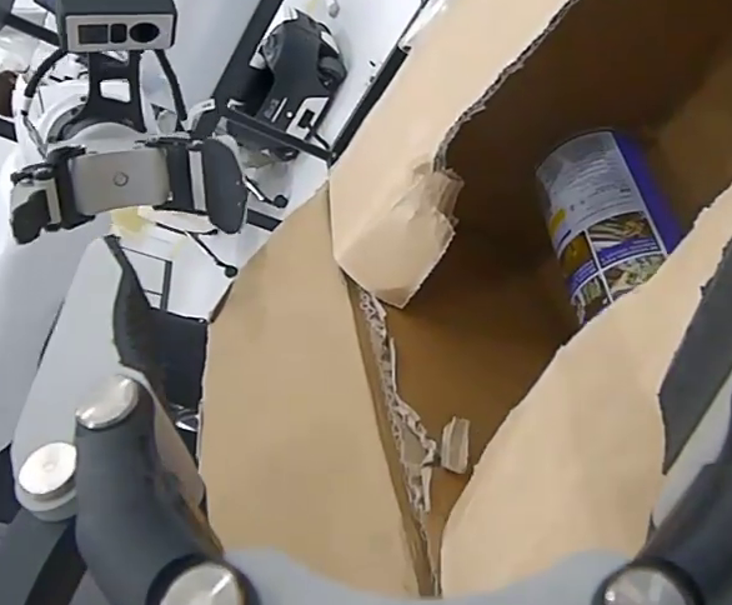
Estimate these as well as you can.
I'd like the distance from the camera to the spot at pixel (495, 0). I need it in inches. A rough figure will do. 9 inches
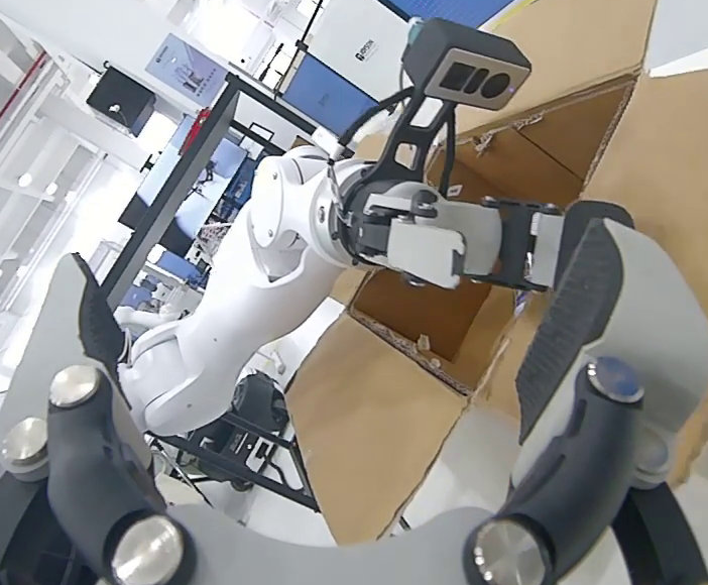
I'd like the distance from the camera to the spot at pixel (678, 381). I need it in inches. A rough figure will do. 3 inches
